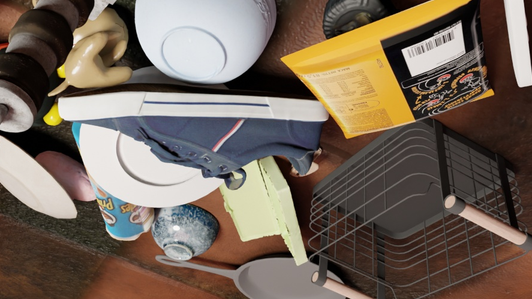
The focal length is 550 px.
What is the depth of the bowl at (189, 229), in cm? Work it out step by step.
Edge pixels: (150, 230), (219, 230)
Actual size ≈ 11.1 cm
Apparent size = 219 - 150 = 69 px
Distance = focal length × actual size / apparent size = 550 × 11.1 / 69 = 88.5 cm
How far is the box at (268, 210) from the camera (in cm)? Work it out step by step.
Edge pixels: (250, 162), (300, 265)
Actual size ≈ 16.5 cm
Apparent size = √((300 - 250)² + (265 - 162)²) = 114 px
Distance = focal length × actual size / apparent size = 550 × 16.5 / 114 = 79.6 cm
